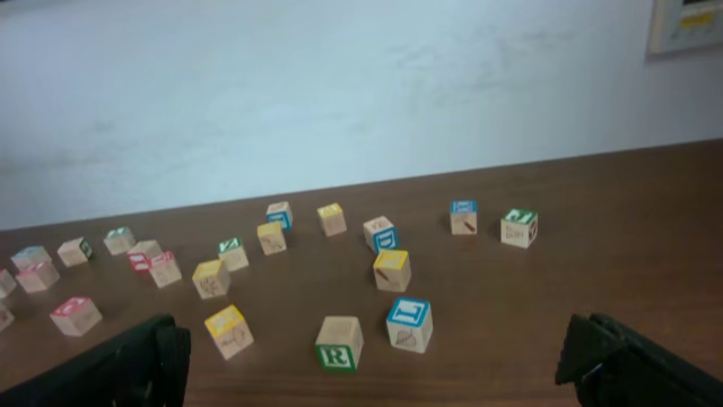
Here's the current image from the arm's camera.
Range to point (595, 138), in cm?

57.9 cm

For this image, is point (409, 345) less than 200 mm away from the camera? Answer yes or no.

No

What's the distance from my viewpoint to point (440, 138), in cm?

60.3 cm

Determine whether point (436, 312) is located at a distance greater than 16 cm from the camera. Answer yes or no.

Yes

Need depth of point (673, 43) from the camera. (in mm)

504 mm

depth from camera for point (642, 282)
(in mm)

332 mm

